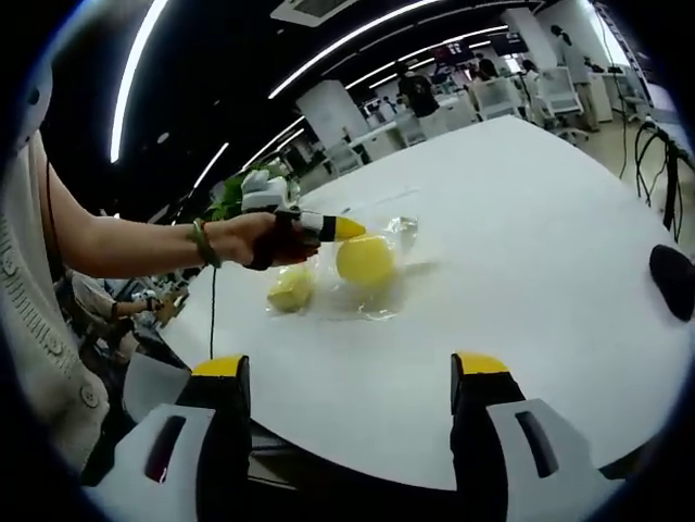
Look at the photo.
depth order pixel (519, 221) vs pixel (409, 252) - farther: Pixel (409, 252).
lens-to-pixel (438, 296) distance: 10 in.
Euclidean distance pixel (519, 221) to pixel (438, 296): 7 in.
